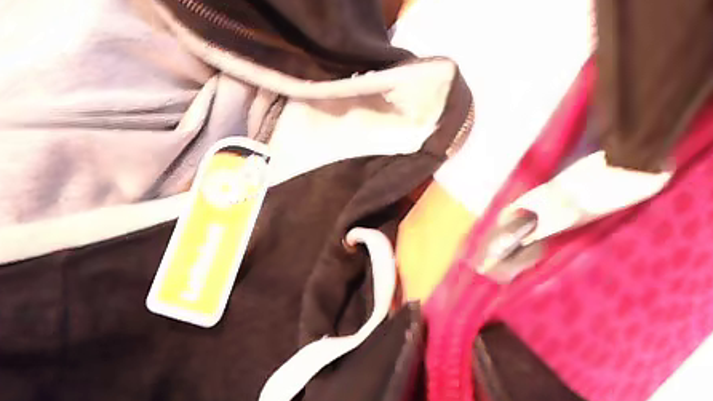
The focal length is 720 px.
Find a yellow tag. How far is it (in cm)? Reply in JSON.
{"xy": [192, 285], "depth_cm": 36.9}
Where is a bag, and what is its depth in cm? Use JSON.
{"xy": [622, 293], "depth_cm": 13.9}
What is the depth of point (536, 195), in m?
0.117
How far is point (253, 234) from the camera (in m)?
0.389
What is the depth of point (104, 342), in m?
0.356
